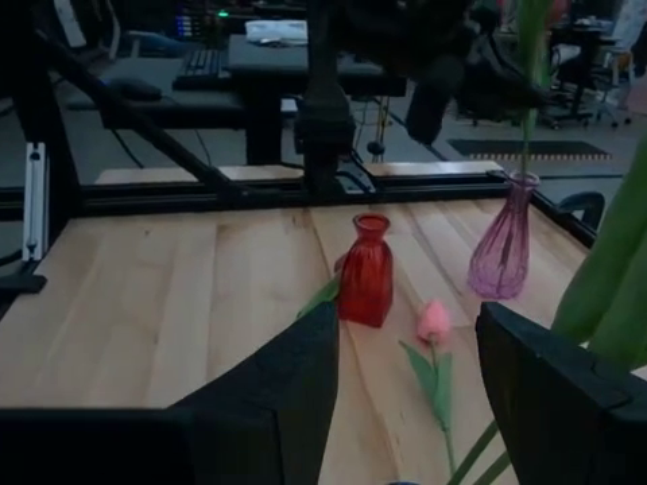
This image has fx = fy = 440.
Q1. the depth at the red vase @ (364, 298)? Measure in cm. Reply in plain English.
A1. In this image, the depth of the red vase @ (364, 298) is roughly 44.7 cm.

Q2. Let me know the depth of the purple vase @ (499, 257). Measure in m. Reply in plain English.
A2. The distance from the camera to the purple vase @ (499, 257) is 0.508 m.

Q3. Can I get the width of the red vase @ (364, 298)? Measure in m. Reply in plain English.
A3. The breadth of the red vase @ (364, 298) is about 0.053 m.

